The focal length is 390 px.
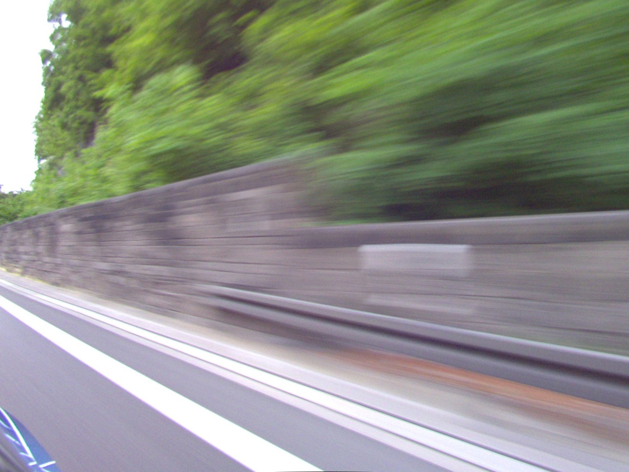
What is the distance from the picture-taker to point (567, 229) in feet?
12.0

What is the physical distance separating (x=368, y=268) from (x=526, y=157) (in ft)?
10.6

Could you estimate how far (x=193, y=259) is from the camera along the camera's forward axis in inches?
273

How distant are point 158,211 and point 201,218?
1.74m

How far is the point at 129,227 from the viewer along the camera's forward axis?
899 centimetres

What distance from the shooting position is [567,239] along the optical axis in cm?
364

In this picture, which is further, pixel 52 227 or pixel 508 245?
pixel 52 227

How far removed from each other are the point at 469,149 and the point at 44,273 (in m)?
15.3

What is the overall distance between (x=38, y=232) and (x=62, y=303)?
25.0ft

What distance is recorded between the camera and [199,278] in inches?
263

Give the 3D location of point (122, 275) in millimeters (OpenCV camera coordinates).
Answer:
(-4383, 878, 9130)

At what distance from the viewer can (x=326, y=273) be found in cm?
490

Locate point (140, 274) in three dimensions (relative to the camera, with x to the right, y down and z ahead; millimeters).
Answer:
(-3674, 794, 8408)

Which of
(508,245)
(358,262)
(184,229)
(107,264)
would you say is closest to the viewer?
(508,245)

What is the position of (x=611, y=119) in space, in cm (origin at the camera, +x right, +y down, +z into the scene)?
(381, -145, 489)

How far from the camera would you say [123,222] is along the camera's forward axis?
9344mm

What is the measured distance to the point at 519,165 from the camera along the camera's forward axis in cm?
565

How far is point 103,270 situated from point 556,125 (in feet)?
33.3

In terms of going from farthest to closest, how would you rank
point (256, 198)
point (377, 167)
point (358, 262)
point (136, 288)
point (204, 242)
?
1. point (136, 288)
2. point (204, 242)
3. point (377, 167)
4. point (256, 198)
5. point (358, 262)

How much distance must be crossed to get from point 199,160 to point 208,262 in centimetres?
633

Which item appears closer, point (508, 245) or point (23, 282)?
point (508, 245)

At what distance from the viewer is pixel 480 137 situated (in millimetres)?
6010

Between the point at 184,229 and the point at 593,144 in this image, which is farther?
the point at 184,229
